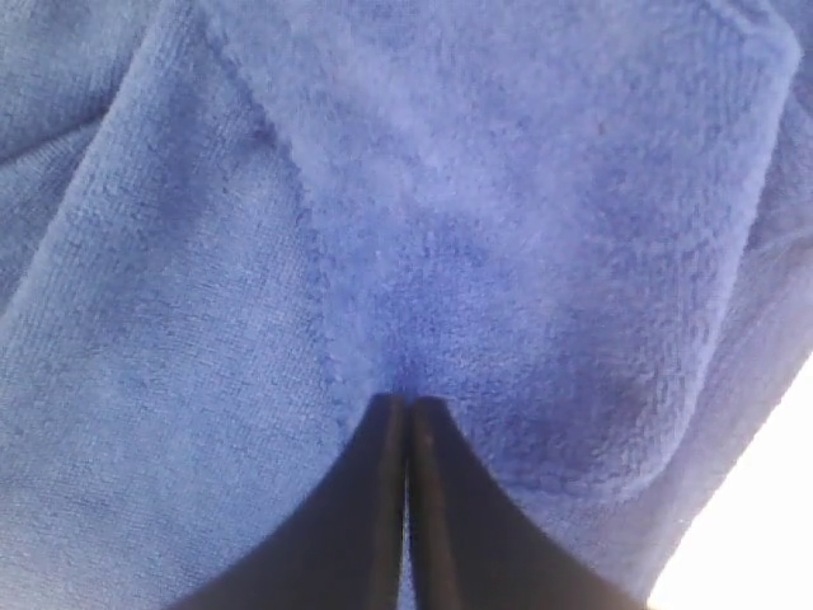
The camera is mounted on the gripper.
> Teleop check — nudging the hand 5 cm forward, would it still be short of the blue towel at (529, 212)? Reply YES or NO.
NO
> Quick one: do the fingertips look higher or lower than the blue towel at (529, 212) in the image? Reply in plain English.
In the image, the fingertips appear lower than the blue towel at (529, 212).
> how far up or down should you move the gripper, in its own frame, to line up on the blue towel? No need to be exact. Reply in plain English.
The gripper-frame vertical offset from the gripper line to the blue towel comes out to 4 cm up.
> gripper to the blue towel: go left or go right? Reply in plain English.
The lateral correction needed for the blue towel is to the right.
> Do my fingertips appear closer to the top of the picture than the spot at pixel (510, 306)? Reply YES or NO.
NO.
